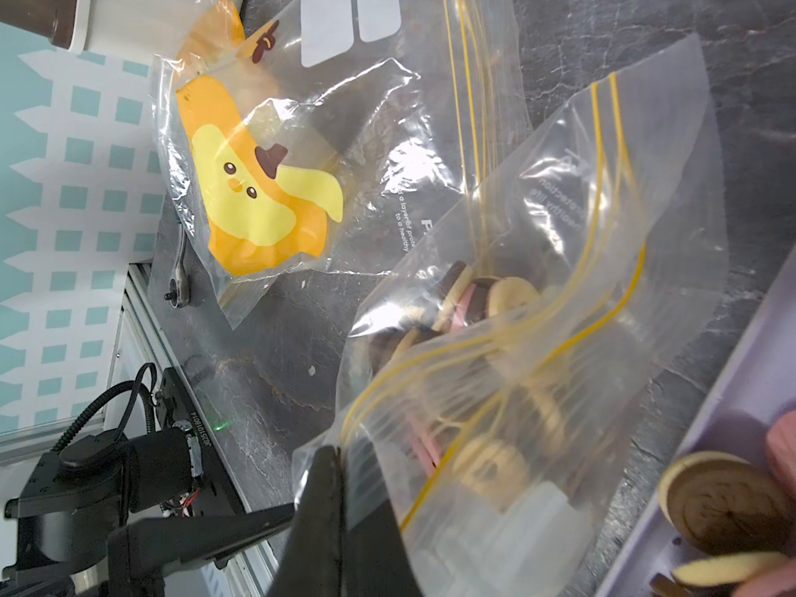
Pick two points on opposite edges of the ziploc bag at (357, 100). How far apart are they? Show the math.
Real size ≈ 13.0 cm
Edge pixels: (293, 1), (436, 221)
Size in pixels = √((436 − 293)² + (221 − 1)²) = 262 px
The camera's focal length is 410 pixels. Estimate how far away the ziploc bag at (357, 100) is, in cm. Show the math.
Depth = focal length × real size ÷ size in pixels = 410 × 13.0 ÷ 262 = 20.3 cm
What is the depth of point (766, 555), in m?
0.12
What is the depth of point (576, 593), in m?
0.17
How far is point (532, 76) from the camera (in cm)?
19.2
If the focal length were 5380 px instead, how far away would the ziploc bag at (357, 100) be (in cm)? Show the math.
Depth = focal length × real size ÷ size in pixels = 5380 × 13.0 ÷ 262 = 266.9 cm
